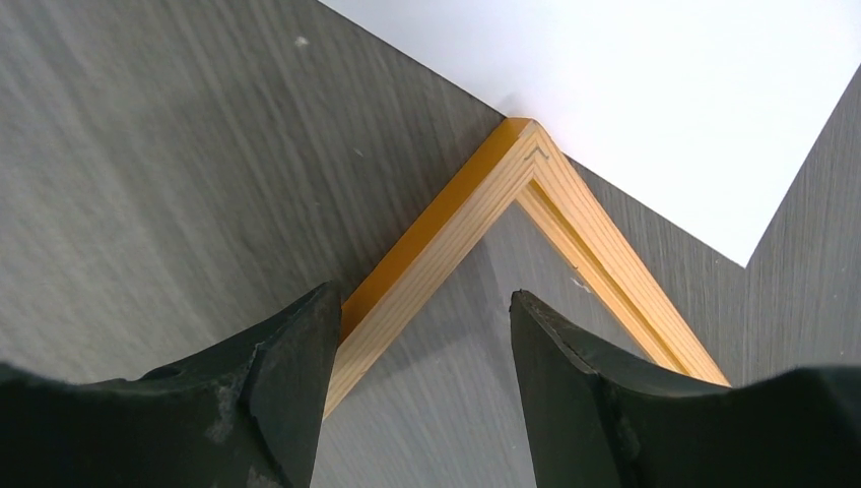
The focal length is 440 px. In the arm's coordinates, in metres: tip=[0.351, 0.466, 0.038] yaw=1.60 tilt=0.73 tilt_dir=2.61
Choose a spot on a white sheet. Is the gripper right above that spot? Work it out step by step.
White sheet: pixel (682, 92)
Where the gripper would land: (422, 294)
Gap right in the image ≈ 0.134 m
Gap up in the image ≈ 0.069 m
Image right, in the arm's axes = (cos(yaw), sin(yaw)) = (cos(1.60), sin(1.60)) = (-0.029, 1.000)
Image up, in the arm's axes = (-sin(yaw), cos(yaw)) = (-1.000, -0.029)
Move = gap right × image right + gap up × image up = 0.134 × (-0.029, 1.000) + 0.069 × (-1.000, -0.029) = (-0.073, 0.132) m
Target = tip + move = (0.351, 0.466) + (-0.073, 0.132) = (0.278, 0.598) m
Length of the move = √((-0.073)² + 0.132²) = 0.151 m
Lined up (within 0.02 m)? 0.151 ≥ 0.02, so no
